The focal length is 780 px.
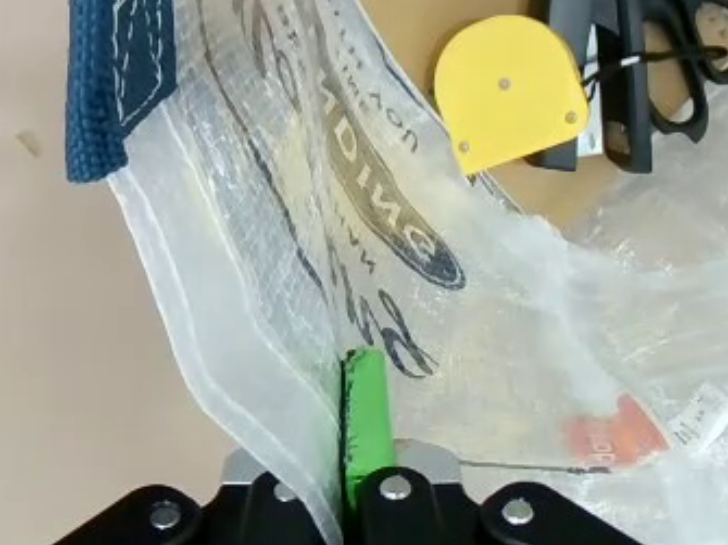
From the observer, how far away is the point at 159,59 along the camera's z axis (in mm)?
102

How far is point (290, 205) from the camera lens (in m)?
0.135

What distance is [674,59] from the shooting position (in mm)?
180

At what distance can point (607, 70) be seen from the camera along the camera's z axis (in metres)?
0.178

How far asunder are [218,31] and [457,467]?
7.8cm

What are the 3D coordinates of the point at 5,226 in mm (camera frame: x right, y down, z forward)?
(-161, -20, 328)

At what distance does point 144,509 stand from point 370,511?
3.1 cm

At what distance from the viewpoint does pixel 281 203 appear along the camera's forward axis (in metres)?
0.133

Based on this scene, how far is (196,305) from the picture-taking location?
0.349ft

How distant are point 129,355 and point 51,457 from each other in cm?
6.7

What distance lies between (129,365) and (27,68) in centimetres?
14.3

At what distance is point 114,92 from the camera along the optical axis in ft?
0.301

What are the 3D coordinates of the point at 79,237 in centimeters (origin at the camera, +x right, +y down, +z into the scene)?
(-12.8, -1.5, 33.6)

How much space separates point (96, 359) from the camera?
34.9 cm

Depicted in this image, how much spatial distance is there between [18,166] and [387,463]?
0.272 metres

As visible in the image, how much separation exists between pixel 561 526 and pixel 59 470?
31.8 centimetres

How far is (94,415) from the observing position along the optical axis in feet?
1.162

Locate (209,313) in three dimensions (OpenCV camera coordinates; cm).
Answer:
(-2.2, 0.6, 10.8)
